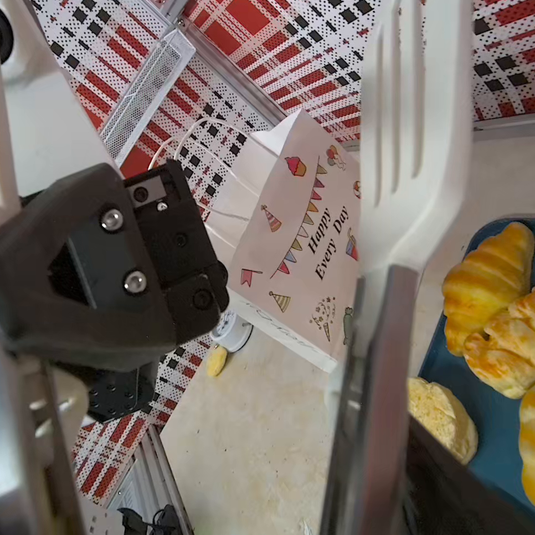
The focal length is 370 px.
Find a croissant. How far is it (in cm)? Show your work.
Pixel: (487, 280)
Edge pixels: (446, 321), (533, 237)
Span in the image = √((533 − 446)² + (321 − 237)²) = 121 px
True span ≈ 12.4 cm
Distance from the camera = focal length × true span ÷ span in the image = 370 × 12.4 ÷ 121 = 37.9 cm
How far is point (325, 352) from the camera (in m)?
0.414
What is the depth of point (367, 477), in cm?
6.5
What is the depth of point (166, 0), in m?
0.720
